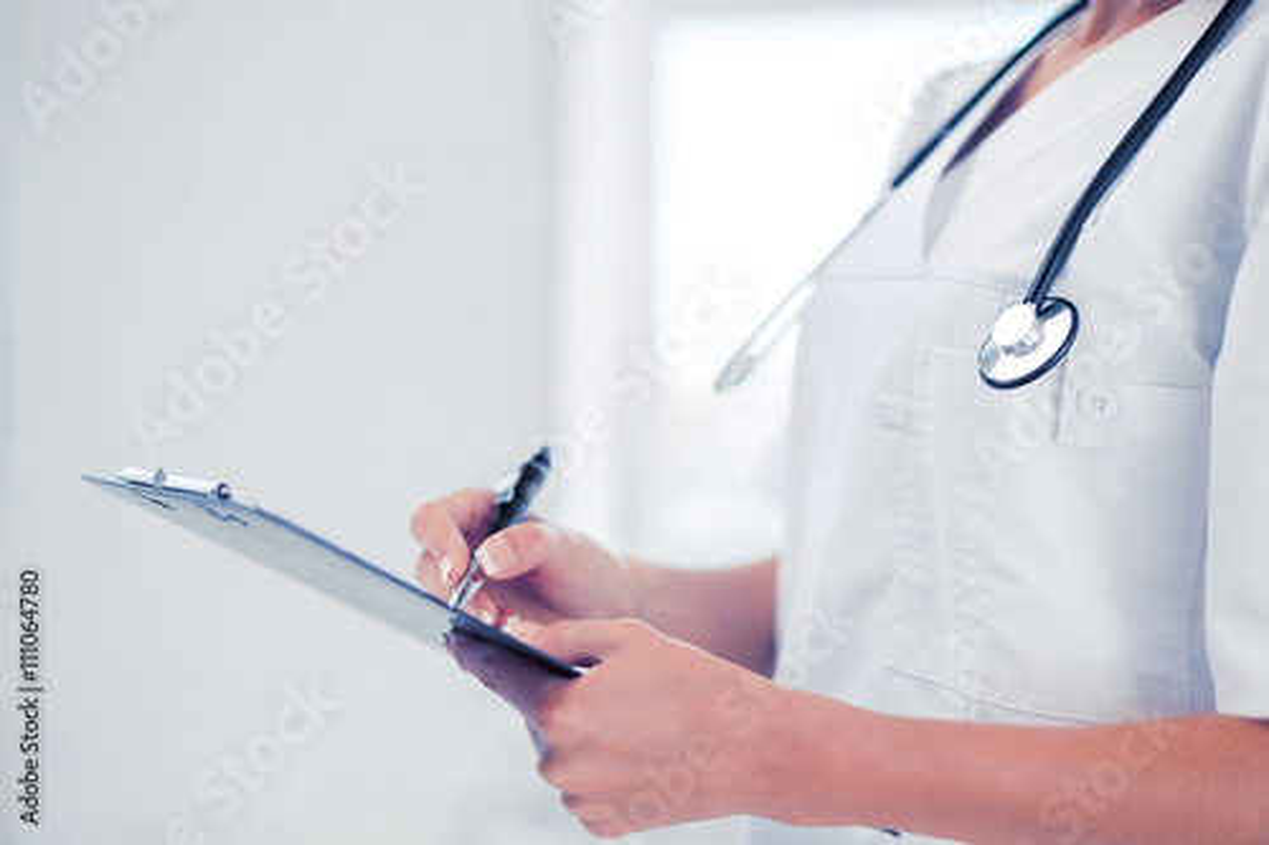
Distance of the clipboard seen at (305, 556) relative to the pen seen at (506, 518)? (Unit: cm) Round it. Don't use digits. Thirty centimetres
Say the depth of the pen seen at (506, 518). (Unit: cm) Round it. Don't use digits. Ninety-seven centimetres
